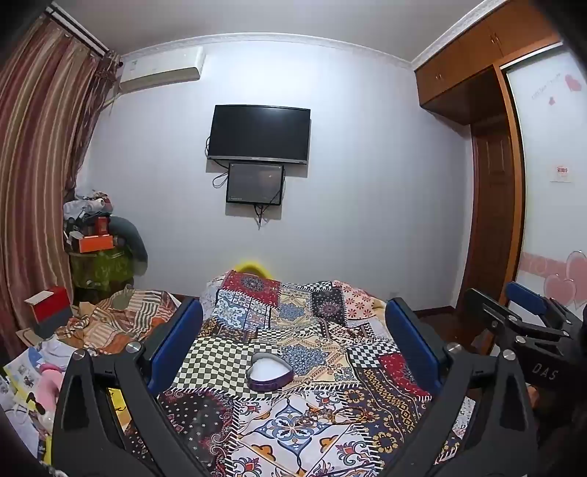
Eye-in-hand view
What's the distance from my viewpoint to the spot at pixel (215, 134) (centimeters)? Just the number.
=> 145.5
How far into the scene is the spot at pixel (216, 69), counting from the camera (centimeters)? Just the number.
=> 143.3
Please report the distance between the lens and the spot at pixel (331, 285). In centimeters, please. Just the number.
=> 103.7
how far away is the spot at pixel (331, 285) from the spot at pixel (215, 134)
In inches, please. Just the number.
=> 50.9
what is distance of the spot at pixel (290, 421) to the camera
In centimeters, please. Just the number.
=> 27.3
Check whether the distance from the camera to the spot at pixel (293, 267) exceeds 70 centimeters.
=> yes
